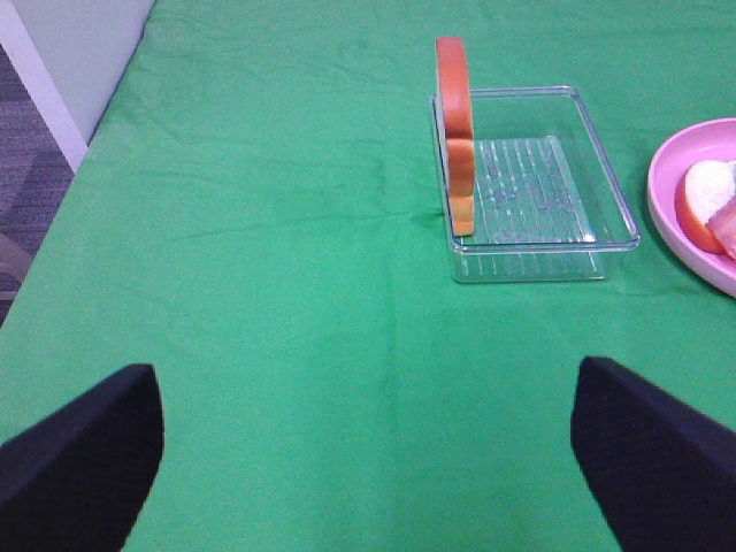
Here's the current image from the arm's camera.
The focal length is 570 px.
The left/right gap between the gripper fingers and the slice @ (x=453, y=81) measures 66 millimeters to the right.
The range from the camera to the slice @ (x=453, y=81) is 398 millimeters.
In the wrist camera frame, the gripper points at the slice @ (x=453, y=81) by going up.
